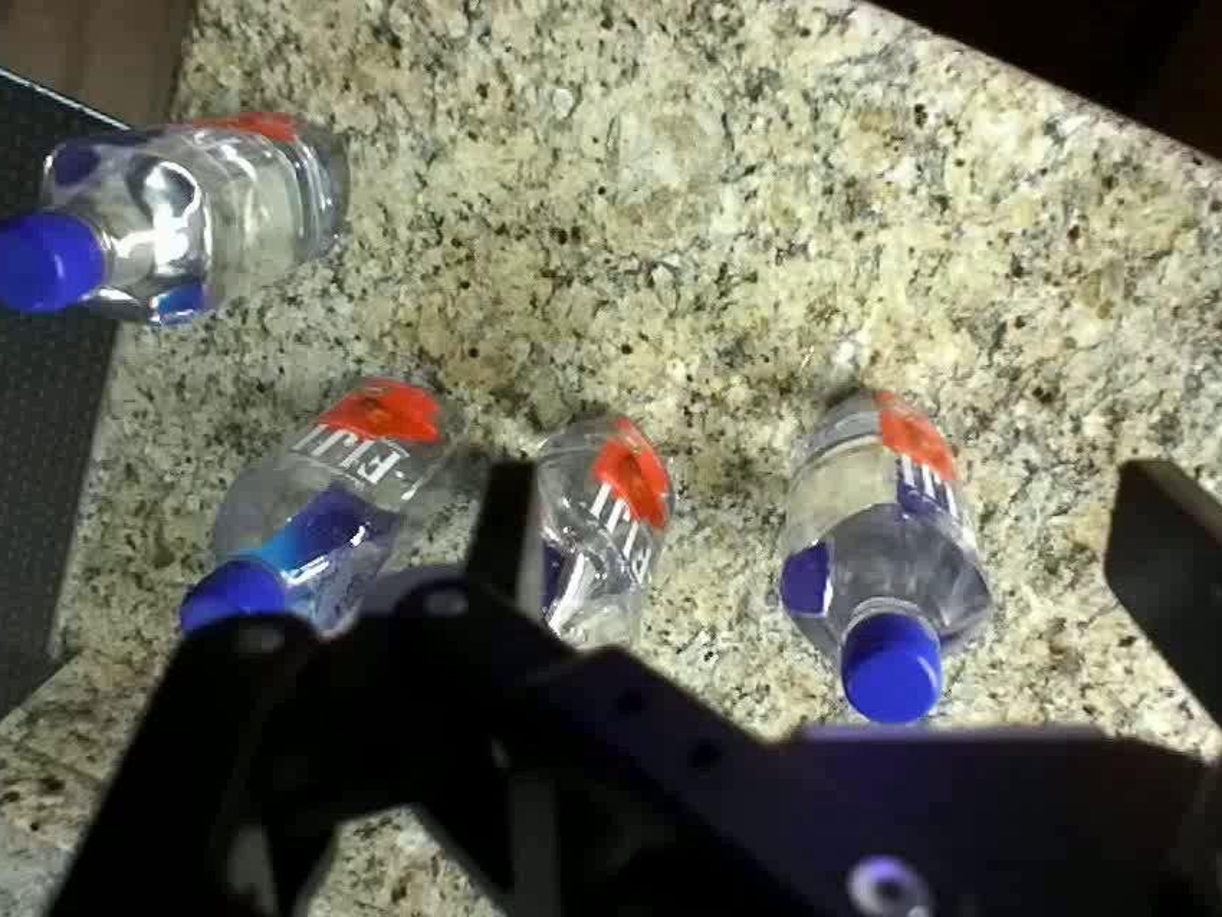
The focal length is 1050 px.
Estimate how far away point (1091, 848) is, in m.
0.083
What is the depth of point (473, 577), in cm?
12.3
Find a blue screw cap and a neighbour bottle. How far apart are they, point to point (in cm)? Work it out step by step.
Blue screw cap: pixel (889, 653), depth ≈ 32.2 cm
Neighbour bottle: pixel (325, 505), depth ≈ 39.8 cm
Difference in the image plane ≈ 19.8 cm
Depth difference = 39.8 - 32.2 = 7.6 cm
Total distance = √(difference in the image plane² + depth difference²) = √(19.8² + 7.6²) = 21.2 cm
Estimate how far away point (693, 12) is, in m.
0.436
